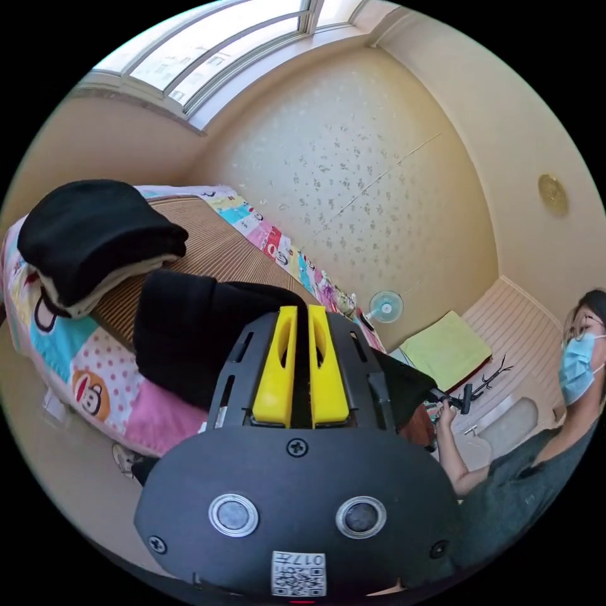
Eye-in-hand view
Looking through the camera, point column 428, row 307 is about 200.8 centimetres away.
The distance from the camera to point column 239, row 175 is 117.6 centimetres.
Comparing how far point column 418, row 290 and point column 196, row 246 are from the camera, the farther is point column 418, row 290.
